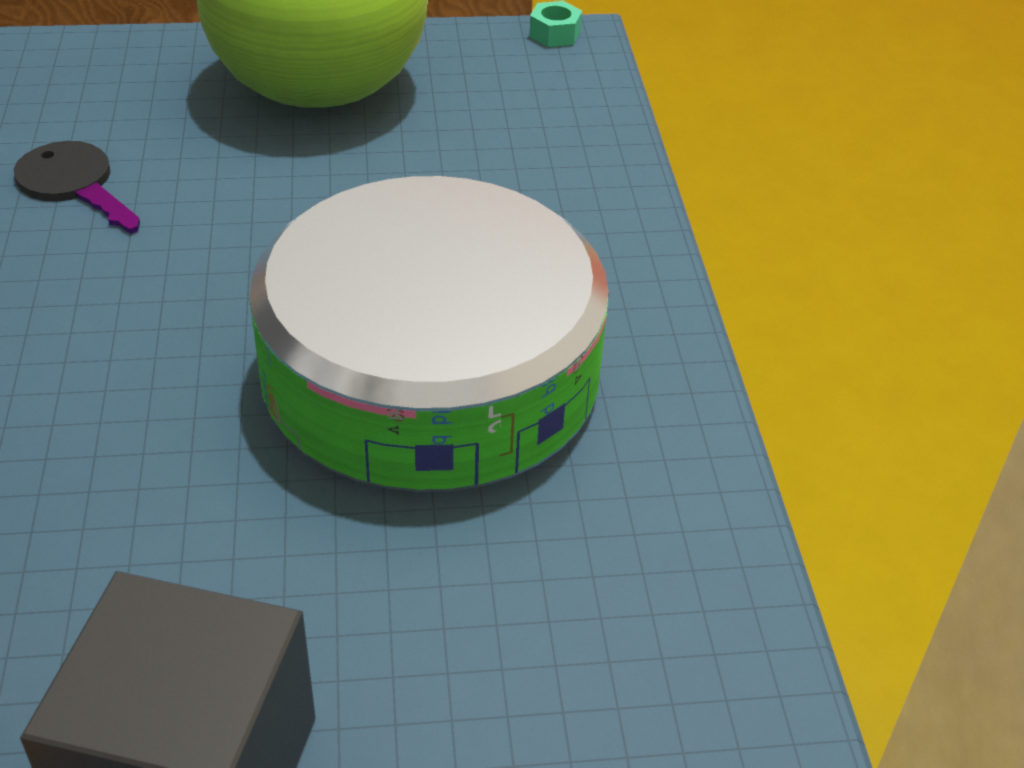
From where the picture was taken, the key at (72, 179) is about 0.39 m away.
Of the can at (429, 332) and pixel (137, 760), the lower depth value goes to pixel (137, 760).
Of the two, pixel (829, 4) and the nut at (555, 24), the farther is pixel (829, 4).
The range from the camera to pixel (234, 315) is 0.36 m.
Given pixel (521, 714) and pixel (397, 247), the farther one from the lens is pixel (397, 247).
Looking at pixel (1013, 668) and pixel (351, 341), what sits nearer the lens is pixel (351, 341).
